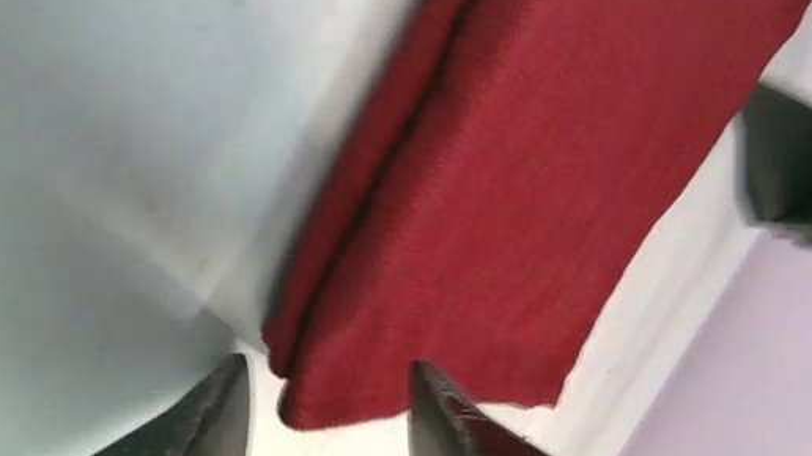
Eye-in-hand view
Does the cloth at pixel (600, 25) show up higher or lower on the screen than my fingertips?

Higher.

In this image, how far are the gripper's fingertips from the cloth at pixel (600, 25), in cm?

13.1cm.

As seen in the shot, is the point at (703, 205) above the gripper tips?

Yes.

